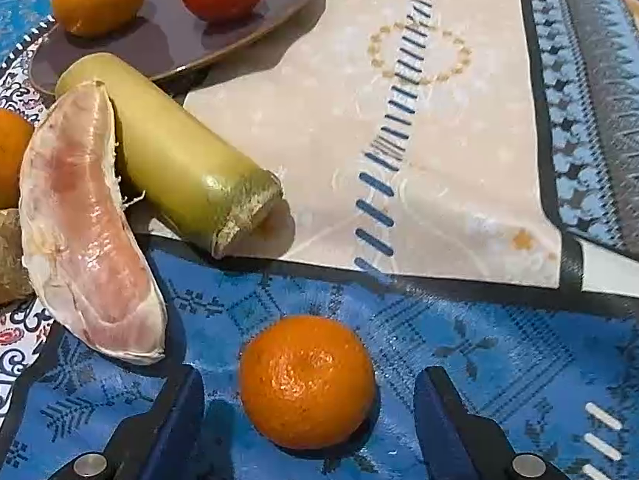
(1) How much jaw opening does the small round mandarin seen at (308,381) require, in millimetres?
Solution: Roughly 36 millimetres.
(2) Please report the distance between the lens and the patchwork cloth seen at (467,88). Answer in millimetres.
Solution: Roughly 198 millimetres.
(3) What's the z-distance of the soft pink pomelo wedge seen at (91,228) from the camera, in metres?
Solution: Roughly 0.141 metres.
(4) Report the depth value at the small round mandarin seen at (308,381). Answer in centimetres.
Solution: Roughly 11.2 centimetres.
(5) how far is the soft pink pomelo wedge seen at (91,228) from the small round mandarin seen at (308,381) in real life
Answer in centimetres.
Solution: Roughly 8.8 centimetres.
